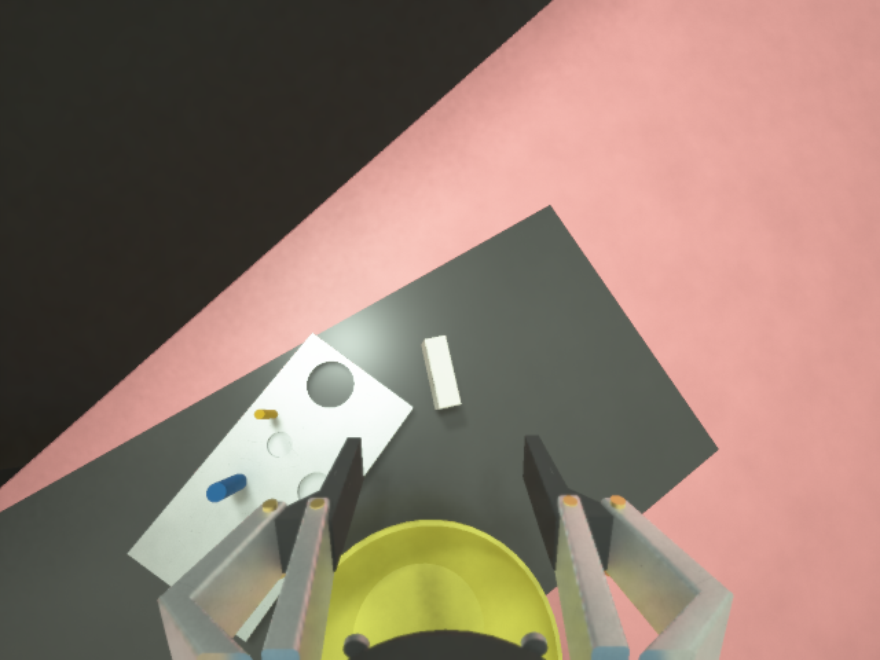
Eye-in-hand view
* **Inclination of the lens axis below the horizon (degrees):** 76
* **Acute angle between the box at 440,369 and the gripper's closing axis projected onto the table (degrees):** 78
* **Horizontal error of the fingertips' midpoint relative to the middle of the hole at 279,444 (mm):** 95
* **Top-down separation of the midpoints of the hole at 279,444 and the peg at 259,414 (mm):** 21
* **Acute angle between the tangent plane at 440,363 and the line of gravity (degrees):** 90
